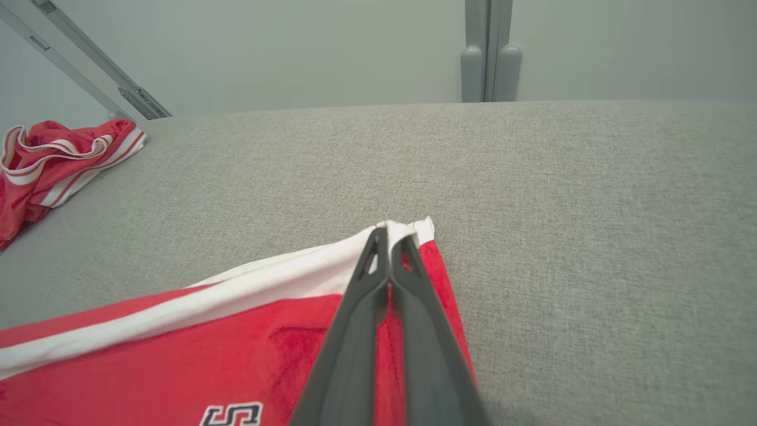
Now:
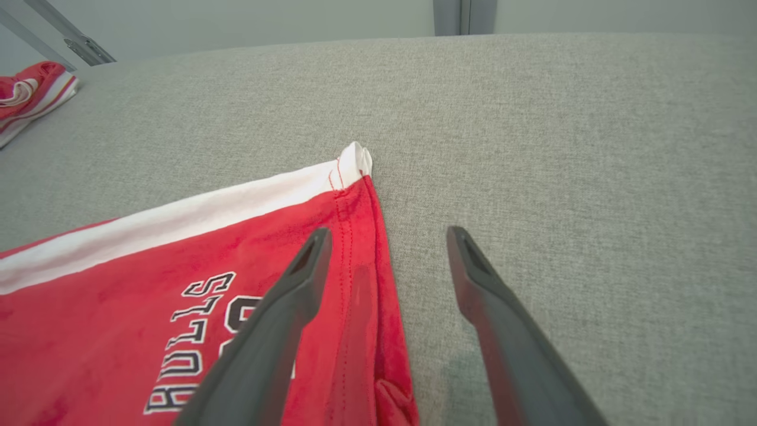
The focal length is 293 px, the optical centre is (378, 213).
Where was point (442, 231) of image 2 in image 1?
[505, 296]
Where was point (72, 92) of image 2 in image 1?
[140, 146]
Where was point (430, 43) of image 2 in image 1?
[472, 112]
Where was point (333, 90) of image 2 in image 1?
[388, 157]
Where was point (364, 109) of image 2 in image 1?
[419, 175]
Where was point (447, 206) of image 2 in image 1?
[508, 272]
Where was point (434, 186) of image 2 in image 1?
[494, 252]
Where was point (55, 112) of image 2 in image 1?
[124, 163]
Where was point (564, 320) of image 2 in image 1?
[627, 385]
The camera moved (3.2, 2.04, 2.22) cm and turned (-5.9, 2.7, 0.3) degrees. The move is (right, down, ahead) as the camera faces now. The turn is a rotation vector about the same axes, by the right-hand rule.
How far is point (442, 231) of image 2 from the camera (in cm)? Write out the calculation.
In image 1: (505, 296)
Lens distortion: small
With the camera's turn undone = (505, 296) rotated by (5.9, -2.7, -0.3) degrees = (487, 262)
Shift in x = 487 - 442 = 45 px
Pixels from centre = 487 - 378 = 109 px
Depth = (focal length * move right - pixels from centre * move ahead) / shift = (293 * 3.2 - 109 * 2.22) / 45 = (937.6 - 241.98) / 45 = 695.62 / 45 = 15.5 cm
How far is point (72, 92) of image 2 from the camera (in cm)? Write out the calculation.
In image 1: (140, 146)
Lens distortion: too large to triangulate
Estimated depth: about 32.8 cm
